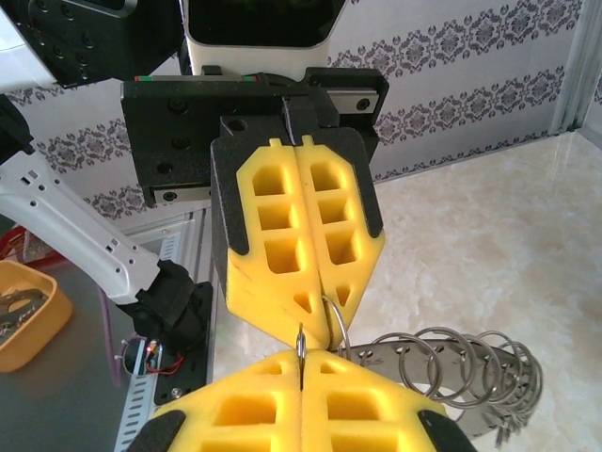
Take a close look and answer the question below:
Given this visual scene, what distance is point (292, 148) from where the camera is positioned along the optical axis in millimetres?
118

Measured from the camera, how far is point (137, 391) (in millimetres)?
526

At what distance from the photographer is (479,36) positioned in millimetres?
630

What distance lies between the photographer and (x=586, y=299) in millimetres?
464

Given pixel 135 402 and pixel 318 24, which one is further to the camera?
pixel 135 402

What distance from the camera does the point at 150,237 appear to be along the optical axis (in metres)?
0.78

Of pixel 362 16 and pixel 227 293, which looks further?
pixel 362 16

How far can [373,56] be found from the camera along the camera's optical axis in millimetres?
632

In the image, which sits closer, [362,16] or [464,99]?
[362,16]

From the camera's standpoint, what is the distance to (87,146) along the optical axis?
0.68 m

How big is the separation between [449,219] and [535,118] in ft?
1.12

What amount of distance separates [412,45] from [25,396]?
840 mm

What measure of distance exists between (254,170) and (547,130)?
2.851 ft

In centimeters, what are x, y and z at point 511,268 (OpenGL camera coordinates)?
(29.8, -5.5, -52.2)

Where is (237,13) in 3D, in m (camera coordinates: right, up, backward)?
(-0.020, 0.067, -0.114)

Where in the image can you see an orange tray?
[23, 321]

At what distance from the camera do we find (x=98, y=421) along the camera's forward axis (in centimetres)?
50.6

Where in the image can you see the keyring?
(461, 362)

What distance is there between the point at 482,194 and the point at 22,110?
80.3 centimetres
